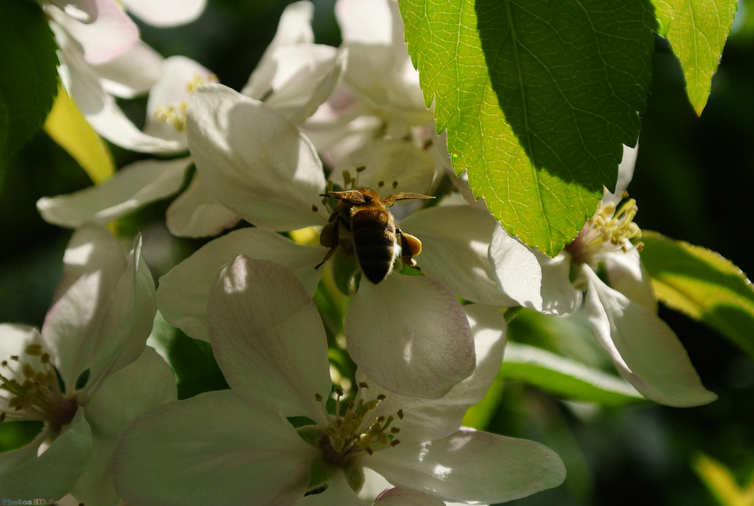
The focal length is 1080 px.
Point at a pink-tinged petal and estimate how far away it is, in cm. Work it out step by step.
Pixel: (268, 338)
Edge pixels: (234, 261), (322, 424)
Size in the image = sqrt((322 - 234)**2 + (424 - 261)**2) = 185 px
True size ~ 1.8 cm
Distance = focal length * true size / size in the image = 1080 * 1.8 / 185 = 10.5 cm
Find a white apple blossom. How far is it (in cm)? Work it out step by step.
Pixel: (294, 202)
Edge pixels: (188, 142), (469, 332)
Size in the image = sqrt((469 - 188)**2 + (332 - 142)**2) = 339 px
True size ~ 3.4 cm
Distance = focal length * true size / size in the image = 1080 * 3.4 / 339 = 10.8 cm
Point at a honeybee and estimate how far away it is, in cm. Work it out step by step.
Pixel: (370, 231)
Edge pixels: (328, 192), (417, 267)
Size in the image = sqrt((417 - 328)**2 + (267 - 192)**2) = 116 px
True size ~ 1.2 cm
Distance = focal length * true size / size in the image = 1080 * 1.2 / 116 = 11.2 cm
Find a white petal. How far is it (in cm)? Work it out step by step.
Pixel: (99, 308)
Edge pixels: (82, 395), (109, 232)
Size in the image = sqrt((109 - 82)**2 + (395 - 232)**2) = 165 px
True size ~ 1.8 cm
Distance = focal length * true size / size in the image = 1080 * 1.8 / 165 = 11.8 cm
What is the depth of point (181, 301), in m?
0.11
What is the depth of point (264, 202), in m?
0.11
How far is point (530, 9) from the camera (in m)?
0.10
